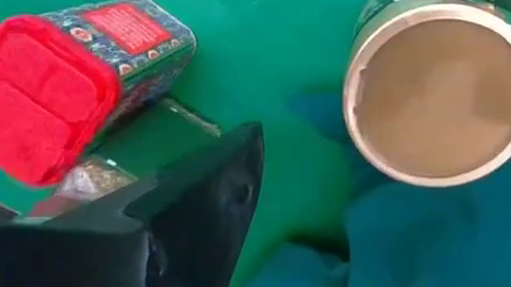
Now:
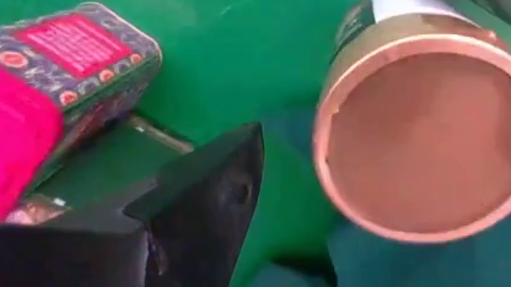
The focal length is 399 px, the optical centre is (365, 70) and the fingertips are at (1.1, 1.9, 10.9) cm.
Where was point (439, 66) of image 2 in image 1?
[448, 34]
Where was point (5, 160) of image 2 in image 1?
[72, 119]
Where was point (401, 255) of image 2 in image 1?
[410, 225]
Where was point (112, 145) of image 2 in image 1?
[149, 123]
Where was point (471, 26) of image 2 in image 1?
[473, 3]
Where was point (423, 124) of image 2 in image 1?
[433, 83]
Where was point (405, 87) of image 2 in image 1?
[419, 48]
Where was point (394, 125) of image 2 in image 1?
[410, 84]
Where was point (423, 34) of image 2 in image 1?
[434, 4]
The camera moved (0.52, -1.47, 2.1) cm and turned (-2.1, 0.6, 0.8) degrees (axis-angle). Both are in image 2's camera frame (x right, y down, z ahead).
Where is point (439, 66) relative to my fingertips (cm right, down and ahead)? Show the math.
Same point in image 1: (448, 34)
Lens distortion: small
Without the rotation = (448, 34) rotated by (2.1, -0.6, -0.8) degrees = (443, 18)
Disparity in y = 18 - 66 = -48 px
Pixels from centre = 18 - 70 = -52 px
Depth = (focal length * move down - pixels from centre * move ahead) / disparity = (399 * (-1.47) - (-52) * 2.1) / (-48) = (-586.53 - (-109.2)) / (-48) = -477.33 / (-48) = 9.9 cm
Right of the camera = (x - centre x) * depth / focal length = (439 - 365) * 9.9 / 399 = 1.8 cm
Down from the camera = (y - centre y) * depth / focal length = (66 - 70) * 9.9 / 399 = -0.1 cm
From the fingertips = (right, down, depth) - fingertips = (1.8, -0.1, 9.9) - (1.1, 1.9, 10.9) = (0.7, -2.0, -1.0) cm
Would the fingertips close on that exact spot? no
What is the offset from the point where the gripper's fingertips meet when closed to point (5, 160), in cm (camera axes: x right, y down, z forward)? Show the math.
Same point in image 1: (72, 119)
Lens distortion: small
Without the rotation = (72, 119) rotated by (2.1, -0.6, -0.8) degrees = (67, 109)
Disparity in x = 67 - 5 = 62 px
Pixels from centre = 67 - 365 = -298 px
Depth = (focal length * move right - pixels from centre * move ahead) / disparity = (399 * 0.52 - (-298) * 2.1) / 62 = (207.48 - (-625.8)) / 62 = 833.28 / 62 = 13.4 cm
Right of the camera ~ -12.3 cm
Down from the camera ~ 3.0 cm
From the fingertips = (right, down, depth) - fingertips = (-12.3, 3.0, 13.4) - (1.1, 1.9, 10.9) = (-13.4, 1.1, 2.5) cm
Would the fingertips close on that exact spot? no
